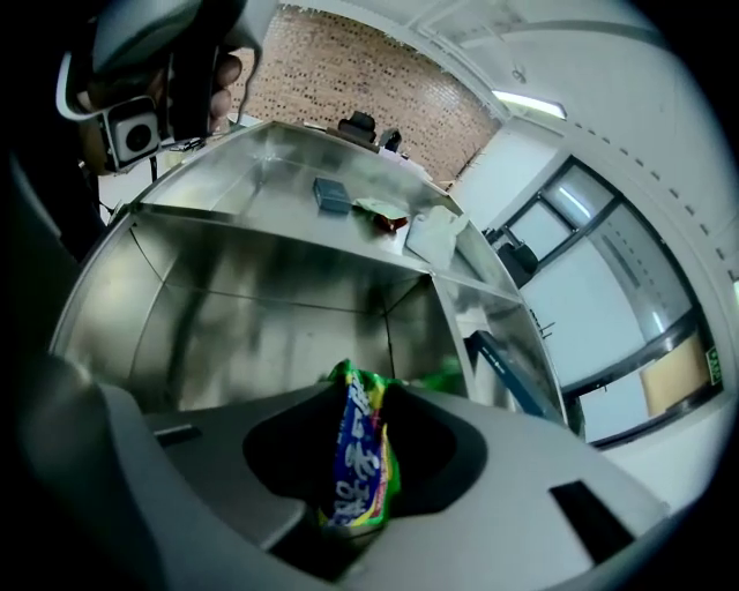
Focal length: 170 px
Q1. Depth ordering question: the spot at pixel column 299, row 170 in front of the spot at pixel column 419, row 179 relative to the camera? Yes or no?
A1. yes

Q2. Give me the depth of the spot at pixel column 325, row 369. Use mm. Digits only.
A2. 142

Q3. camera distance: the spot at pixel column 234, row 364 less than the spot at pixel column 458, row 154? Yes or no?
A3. yes

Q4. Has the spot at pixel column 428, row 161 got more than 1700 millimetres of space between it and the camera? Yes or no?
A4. yes

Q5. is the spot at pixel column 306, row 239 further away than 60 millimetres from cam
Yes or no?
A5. yes

